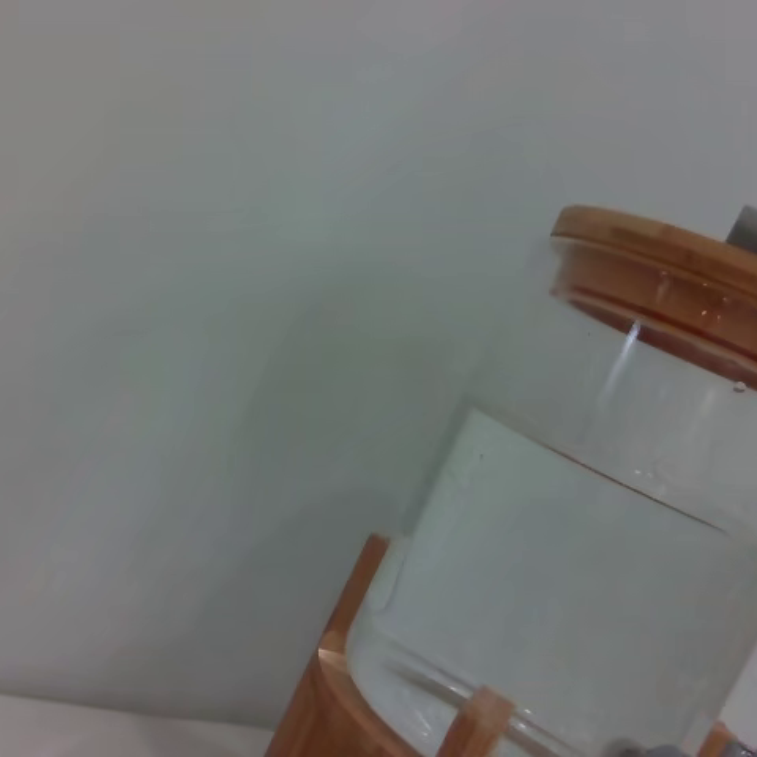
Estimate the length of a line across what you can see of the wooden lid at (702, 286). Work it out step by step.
Physical size ≈ 4.1 cm
Edge pixels: (675, 355), (721, 242)
Size in pixels = √((721 - 675)² + (355 - 242)²) = 122 px
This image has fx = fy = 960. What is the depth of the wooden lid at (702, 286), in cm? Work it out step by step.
Depth = focal length × physical size / size in pixels = 960 × 4.1 / 122 = 32.3 cm
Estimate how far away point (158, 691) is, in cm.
51.7
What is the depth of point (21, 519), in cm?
45.6
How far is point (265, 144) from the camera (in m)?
0.447
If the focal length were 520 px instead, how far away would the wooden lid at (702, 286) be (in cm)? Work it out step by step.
Depth = focal length × physical size / size in pixels = 520 × 4.1 / 122 = 17.5 cm
